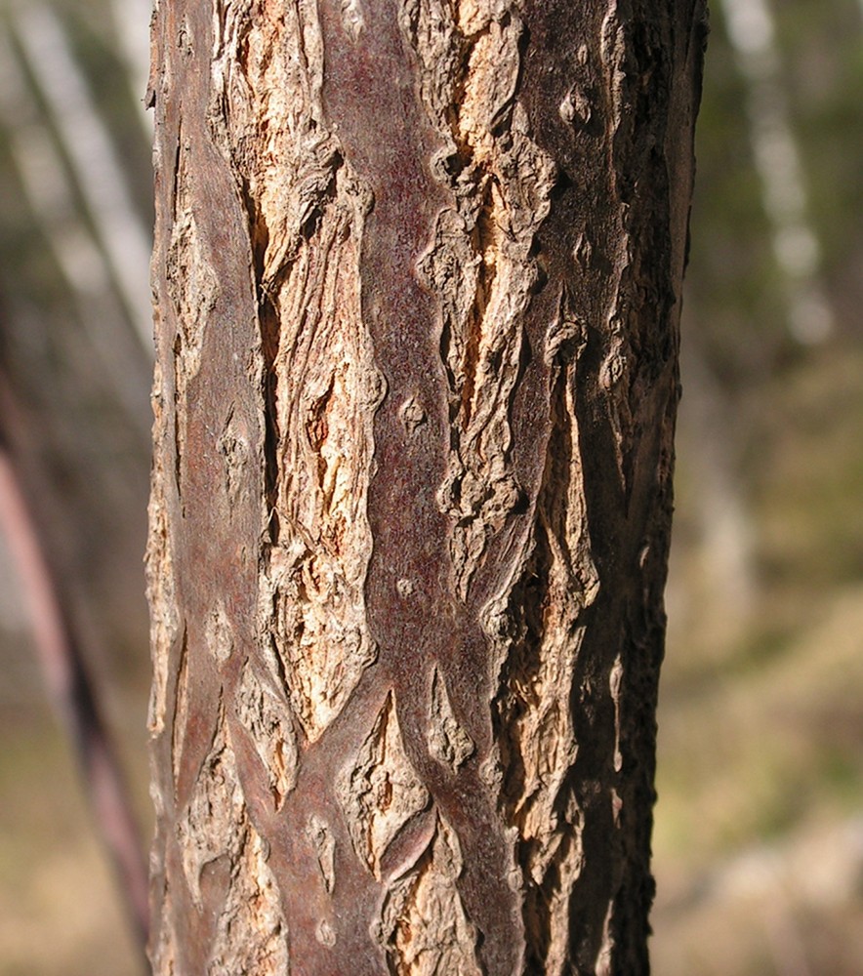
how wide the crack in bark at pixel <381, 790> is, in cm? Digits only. 1.5
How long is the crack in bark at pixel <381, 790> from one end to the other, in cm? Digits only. 2.9
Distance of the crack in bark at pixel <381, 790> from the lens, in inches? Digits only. 9.3
